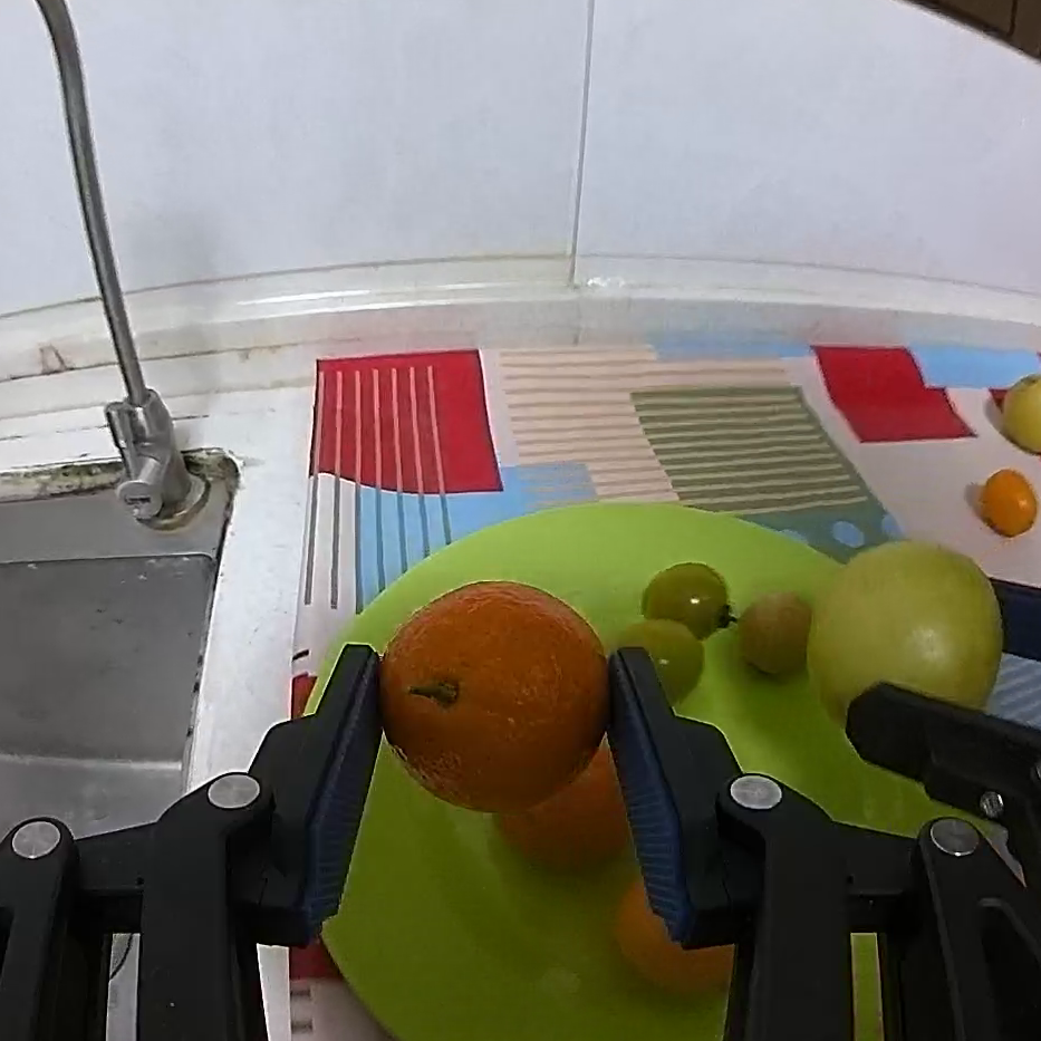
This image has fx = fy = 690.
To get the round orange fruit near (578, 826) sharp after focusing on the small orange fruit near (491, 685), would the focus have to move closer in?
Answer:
no
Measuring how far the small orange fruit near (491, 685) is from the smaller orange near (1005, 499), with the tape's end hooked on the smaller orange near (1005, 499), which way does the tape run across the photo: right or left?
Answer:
left
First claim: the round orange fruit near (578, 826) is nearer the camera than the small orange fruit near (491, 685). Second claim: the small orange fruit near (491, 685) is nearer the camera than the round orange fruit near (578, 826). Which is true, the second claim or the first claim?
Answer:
the second claim
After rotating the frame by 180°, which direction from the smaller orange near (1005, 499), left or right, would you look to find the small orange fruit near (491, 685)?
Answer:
right
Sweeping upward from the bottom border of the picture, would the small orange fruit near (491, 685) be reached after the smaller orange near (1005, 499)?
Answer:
no
